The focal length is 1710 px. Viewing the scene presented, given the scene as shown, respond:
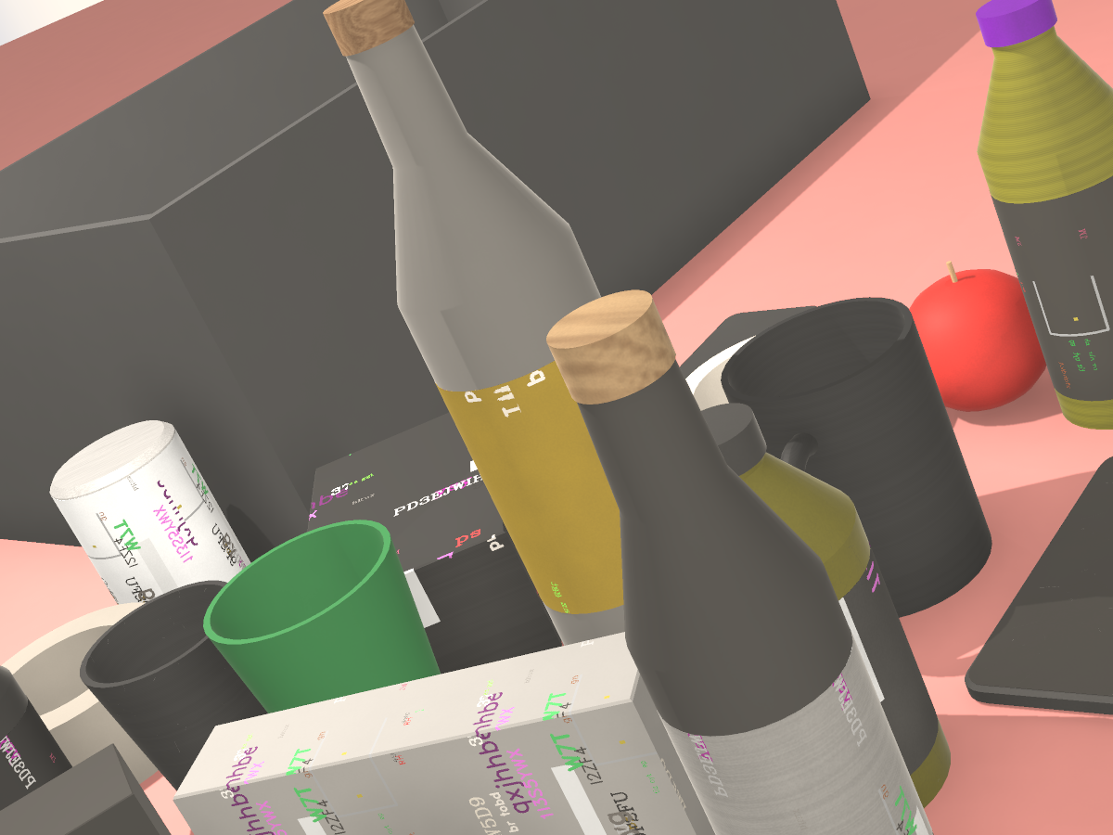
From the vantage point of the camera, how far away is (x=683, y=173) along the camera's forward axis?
1146 millimetres

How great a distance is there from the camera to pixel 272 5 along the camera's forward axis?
11.042 feet

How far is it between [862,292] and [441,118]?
406 mm

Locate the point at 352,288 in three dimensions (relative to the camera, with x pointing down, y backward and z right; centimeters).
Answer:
(-7.2, -95.0, -11.3)

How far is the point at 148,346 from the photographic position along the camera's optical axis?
93.2 centimetres

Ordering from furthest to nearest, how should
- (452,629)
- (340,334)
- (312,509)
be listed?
(340,334)
(312,509)
(452,629)

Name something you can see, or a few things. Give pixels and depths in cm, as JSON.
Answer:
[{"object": "mug", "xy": [870, 437], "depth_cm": 65.8}]

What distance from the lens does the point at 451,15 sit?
59.58 inches

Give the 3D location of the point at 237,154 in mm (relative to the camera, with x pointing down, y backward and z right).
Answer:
(-209, -1364, -254)

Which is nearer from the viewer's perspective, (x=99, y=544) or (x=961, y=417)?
(x=961, y=417)

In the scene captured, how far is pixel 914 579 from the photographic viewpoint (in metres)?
0.683

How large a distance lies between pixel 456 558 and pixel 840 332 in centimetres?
19.3

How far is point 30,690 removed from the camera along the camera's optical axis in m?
0.884

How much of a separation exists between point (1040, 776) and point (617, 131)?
61.8 centimetres

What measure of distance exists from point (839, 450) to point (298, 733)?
0.230m

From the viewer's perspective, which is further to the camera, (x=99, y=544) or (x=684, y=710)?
(x=99, y=544)

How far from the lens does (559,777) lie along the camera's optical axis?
1.832ft

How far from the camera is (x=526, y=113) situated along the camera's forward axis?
104.4 centimetres
